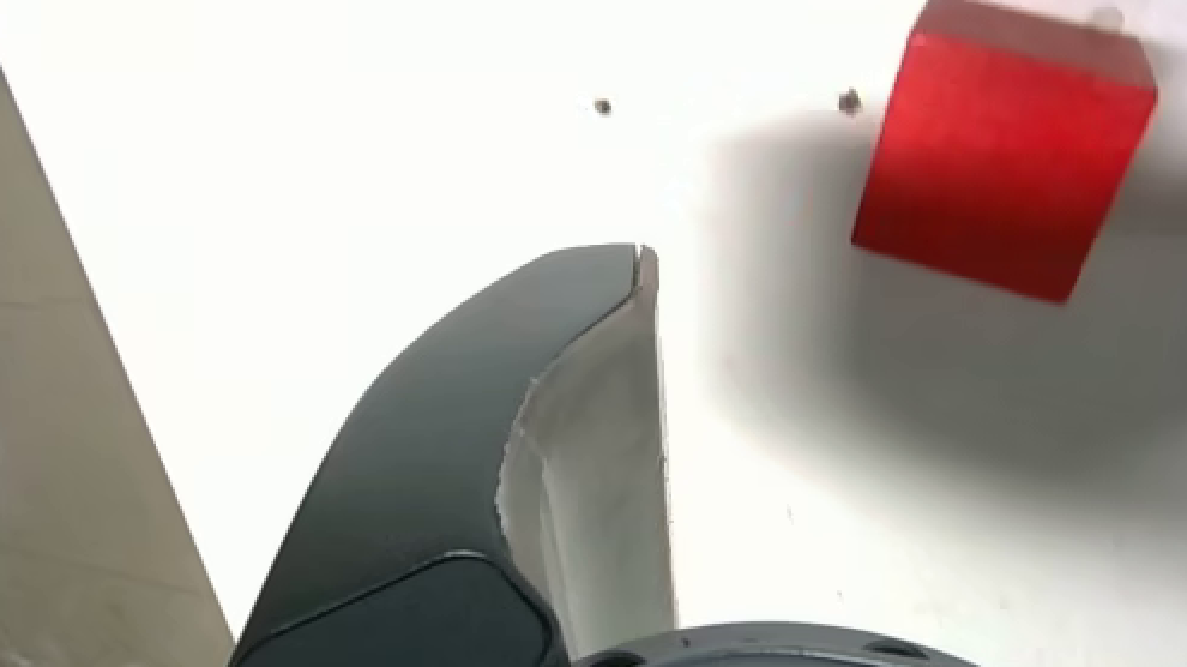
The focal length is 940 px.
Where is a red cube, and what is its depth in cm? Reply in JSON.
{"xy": [1003, 145], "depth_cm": 15.8}
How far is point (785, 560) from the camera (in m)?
0.270
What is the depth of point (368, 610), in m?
0.071
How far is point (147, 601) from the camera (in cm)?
186.2
